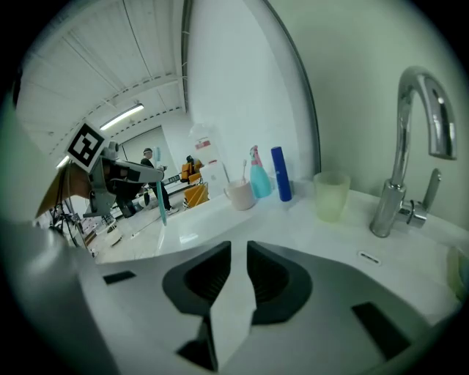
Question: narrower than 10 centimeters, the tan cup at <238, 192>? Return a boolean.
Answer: True

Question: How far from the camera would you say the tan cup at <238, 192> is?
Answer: 0.358 meters.

